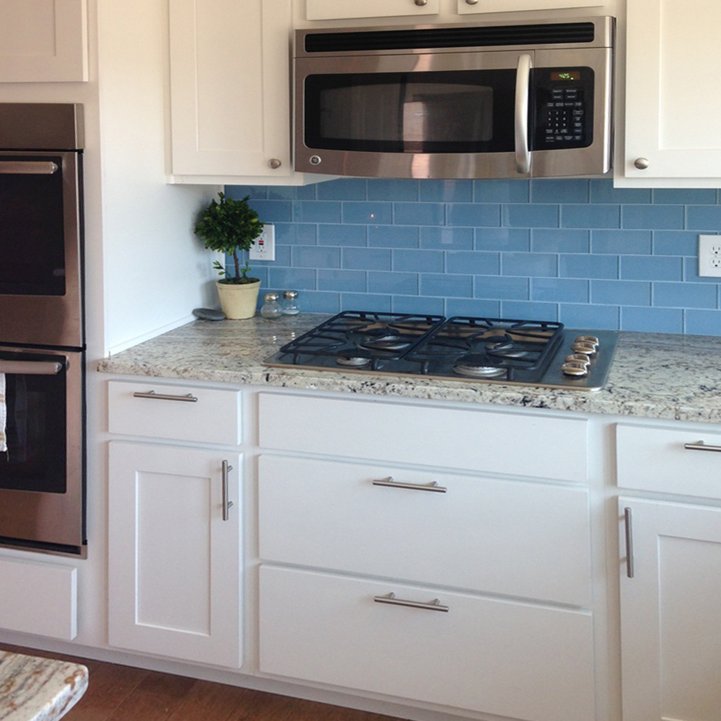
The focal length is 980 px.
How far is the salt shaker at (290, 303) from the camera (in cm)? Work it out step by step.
Opposite edges: (290, 290), (290, 315)
Actual size ≈ 7.6 cm
Apparent size = 315 - 290 = 25 px
Distance = focal length × actual size / apparent size = 980 × 7.6 / 25 = 297.9 cm
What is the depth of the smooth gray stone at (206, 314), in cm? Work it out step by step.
Opposite edges: (192, 313), (225, 316)
Actual size ≈ 9.8 cm
Apparent size = √((225 - 192)² + (316 - 313)²) = 33 px
Distance = focal length × actual size / apparent size = 980 × 9.8 / 33 = 291.0 cm
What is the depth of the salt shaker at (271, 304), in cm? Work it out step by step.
Opposite edges: (271, 292), (271, 319)
Actual size ≈ 7.9 cm
Apparent size = 319 - 292 = 27 px
Distance = focal length × actual size / apparent size = 980 × 7.9 / 27 = 286.7 cm
